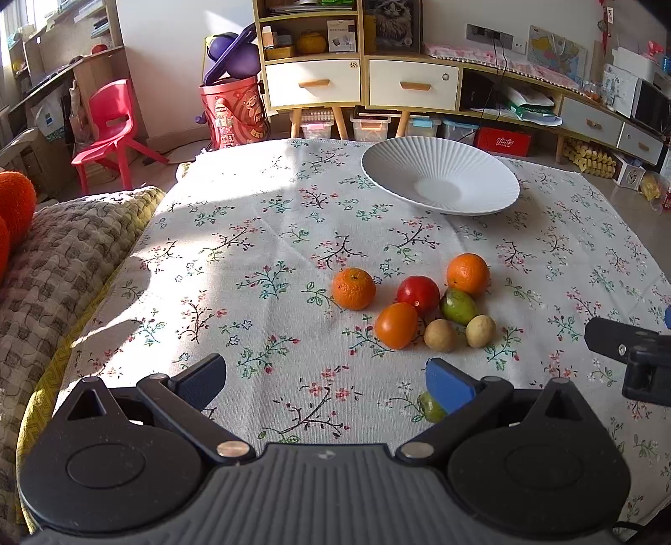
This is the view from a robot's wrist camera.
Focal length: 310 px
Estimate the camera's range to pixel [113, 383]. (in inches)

About 8.4 inches

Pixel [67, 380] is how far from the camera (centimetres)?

About 20.3 centimetres

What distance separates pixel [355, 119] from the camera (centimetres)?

About 116.9 centimetres

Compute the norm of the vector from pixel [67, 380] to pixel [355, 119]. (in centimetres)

About 129.5 centimetres

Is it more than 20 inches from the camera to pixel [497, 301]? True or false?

False

